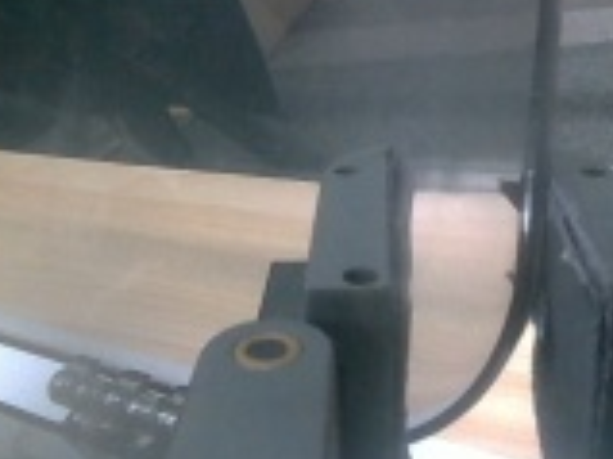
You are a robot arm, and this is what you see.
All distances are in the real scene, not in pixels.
Can you measure the spot at pixel x=364, y=283 to the spot at pixel x=229, y=406?
2 centimeters

Camera distance of the spot at pixel x=325, y=275?
8 centimeters

is the camera less than 60 centimeters away from the spot at pixel x=591, y=55
(yes/no)
no

Report the depth value at the spot at pixel x=229, y=406.
7 centimeters

